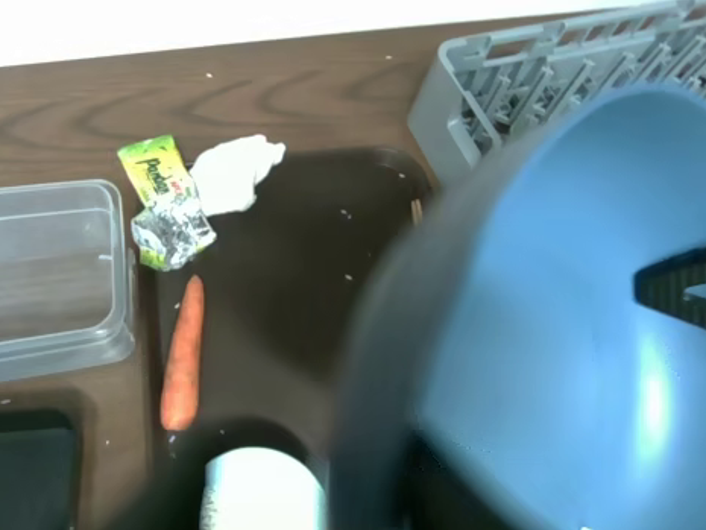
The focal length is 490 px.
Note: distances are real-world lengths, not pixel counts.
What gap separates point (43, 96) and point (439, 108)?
0.435 meters

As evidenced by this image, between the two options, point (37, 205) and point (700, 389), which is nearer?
point (700, 389)

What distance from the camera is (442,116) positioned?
1.714ft

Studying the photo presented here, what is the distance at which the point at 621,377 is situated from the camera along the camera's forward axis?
20.4cm

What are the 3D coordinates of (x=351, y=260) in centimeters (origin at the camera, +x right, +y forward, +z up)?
(-0.3, 49.0, 0.5)

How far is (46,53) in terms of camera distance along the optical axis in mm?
530

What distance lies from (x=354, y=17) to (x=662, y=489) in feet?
1.943

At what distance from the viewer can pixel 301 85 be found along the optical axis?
58.6cm

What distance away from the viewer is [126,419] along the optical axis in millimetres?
388

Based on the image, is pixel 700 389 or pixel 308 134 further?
pixel 308 134

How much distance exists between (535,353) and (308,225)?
0.342 metres

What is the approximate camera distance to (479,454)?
6.58 inches

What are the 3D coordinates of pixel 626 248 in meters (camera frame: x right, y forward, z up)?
(0.098, 0.187, 0.006)

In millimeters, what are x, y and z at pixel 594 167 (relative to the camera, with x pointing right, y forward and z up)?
(74, 160, 30)

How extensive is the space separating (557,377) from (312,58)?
53.0 cm

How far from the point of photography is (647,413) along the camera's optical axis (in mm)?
203

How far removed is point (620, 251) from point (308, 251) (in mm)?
330

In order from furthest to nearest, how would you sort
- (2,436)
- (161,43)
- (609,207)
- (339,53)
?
(339,53) → (161,43) → (2,436) → (609,207)

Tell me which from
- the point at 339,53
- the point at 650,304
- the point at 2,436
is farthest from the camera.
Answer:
the point at 339,53

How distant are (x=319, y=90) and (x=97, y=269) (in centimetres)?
32.7

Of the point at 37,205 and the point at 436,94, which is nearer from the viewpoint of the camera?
the point at 37,205

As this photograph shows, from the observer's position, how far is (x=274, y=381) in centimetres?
42.3

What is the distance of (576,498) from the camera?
19.2cm
